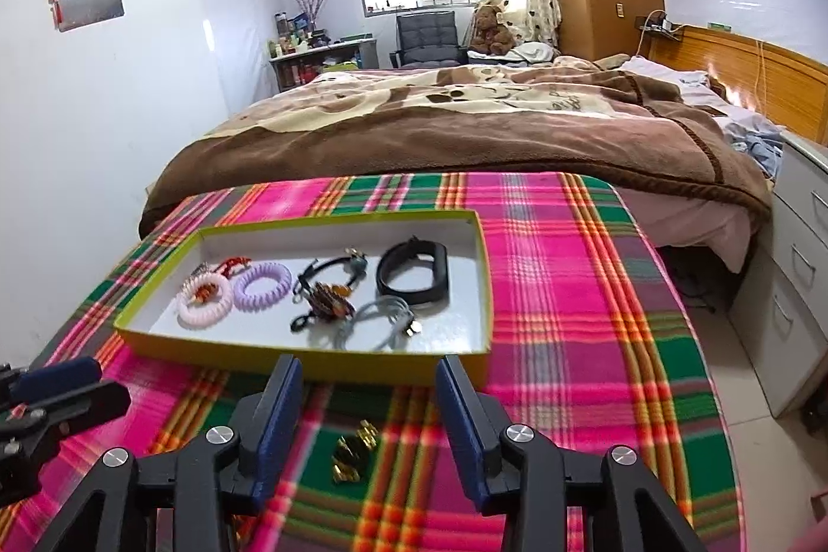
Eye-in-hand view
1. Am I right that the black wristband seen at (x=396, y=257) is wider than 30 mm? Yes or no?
yes
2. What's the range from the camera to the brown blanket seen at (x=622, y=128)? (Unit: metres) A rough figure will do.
0.64 m
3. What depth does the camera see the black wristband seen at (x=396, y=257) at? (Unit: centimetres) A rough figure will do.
29 cm
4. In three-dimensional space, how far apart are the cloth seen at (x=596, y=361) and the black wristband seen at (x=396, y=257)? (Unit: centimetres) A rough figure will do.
17 cm
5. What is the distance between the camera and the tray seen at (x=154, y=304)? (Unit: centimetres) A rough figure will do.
29 cm
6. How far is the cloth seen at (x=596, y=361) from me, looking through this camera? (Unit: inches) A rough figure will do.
7 in
